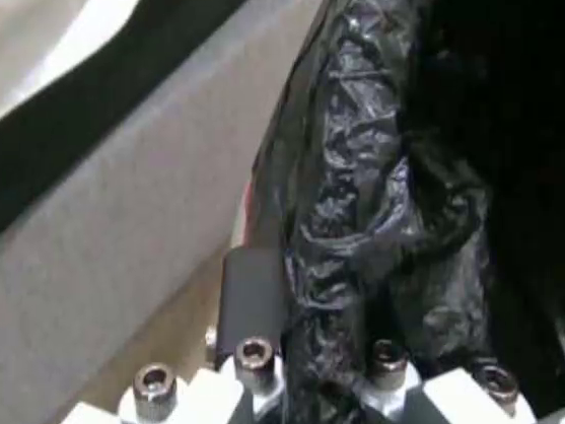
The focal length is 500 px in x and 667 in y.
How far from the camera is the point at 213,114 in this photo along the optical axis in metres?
0.421

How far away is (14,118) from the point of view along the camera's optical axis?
26.0 cm

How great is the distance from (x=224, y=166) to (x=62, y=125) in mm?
184

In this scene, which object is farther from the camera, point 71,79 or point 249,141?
point 249,141

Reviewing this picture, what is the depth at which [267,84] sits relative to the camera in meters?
0.470

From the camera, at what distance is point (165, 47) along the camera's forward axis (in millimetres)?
355

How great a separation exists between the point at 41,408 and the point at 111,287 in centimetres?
9.7

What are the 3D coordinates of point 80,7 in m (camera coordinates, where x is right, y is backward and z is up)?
(-0.096, -0.230, 0.073)

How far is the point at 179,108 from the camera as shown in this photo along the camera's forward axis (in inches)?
15.04

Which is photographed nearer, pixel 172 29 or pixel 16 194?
pixel 16 194

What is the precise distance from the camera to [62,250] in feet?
1.126

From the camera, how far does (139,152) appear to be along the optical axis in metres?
0.366

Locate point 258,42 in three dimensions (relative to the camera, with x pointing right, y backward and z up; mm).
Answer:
(-22, -436, 112)

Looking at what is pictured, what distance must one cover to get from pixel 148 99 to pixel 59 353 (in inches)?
6.71

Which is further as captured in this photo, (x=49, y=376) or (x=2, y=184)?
(x=49, y=376)

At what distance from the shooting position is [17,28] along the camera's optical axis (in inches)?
7.88

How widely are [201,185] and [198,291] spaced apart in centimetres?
9.2
